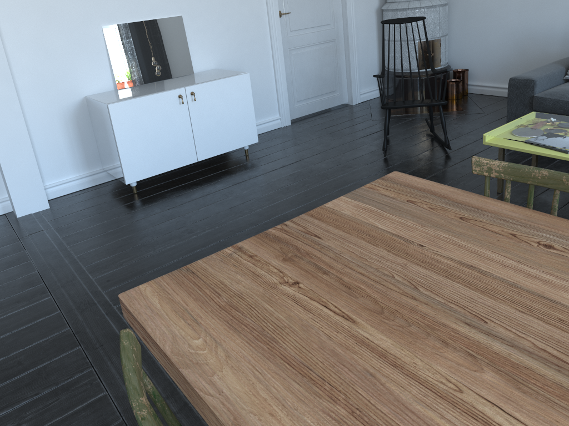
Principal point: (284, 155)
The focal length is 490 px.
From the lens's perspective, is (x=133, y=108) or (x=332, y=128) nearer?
(x=133, y=108)

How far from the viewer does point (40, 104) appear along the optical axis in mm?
3684

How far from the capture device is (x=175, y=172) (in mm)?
4138

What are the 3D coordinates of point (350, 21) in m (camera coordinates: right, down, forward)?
(0.73, -1.47, 5.39)

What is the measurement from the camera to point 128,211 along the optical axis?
11.4ft

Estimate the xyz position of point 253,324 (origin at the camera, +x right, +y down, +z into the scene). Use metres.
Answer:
(-0.07, 0.36, 1.03)

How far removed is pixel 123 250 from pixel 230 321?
2.07m

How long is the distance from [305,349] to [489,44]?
201 inches

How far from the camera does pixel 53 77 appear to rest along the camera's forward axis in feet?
12.1

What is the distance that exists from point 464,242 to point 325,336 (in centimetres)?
49

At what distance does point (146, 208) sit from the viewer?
3.47 m

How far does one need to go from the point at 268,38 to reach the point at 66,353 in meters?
3.45

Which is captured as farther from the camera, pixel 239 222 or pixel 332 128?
pixel 332 128

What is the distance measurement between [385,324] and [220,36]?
152 inches

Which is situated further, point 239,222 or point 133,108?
point 133,108

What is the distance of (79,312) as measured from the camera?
236cm

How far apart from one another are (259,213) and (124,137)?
118 centimetres

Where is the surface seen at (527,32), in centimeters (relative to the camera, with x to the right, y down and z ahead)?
(244, -124, 493)

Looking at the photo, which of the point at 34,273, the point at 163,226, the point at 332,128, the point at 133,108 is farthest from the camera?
the point at 332,128

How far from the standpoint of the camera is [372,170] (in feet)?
12.2

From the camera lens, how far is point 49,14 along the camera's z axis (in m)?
3.60

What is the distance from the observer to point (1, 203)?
3.65 meters

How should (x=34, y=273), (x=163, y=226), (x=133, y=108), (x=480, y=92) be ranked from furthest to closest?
(x=480, y=92)
(x=133, y=108)
(x=163, y=226)
(x=34, y=273)
